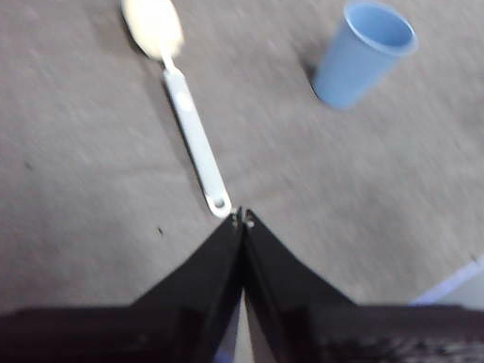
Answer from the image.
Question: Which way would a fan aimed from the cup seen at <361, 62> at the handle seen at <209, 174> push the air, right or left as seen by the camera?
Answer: Left.

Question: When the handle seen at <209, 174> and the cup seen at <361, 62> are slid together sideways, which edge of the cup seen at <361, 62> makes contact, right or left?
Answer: Left.

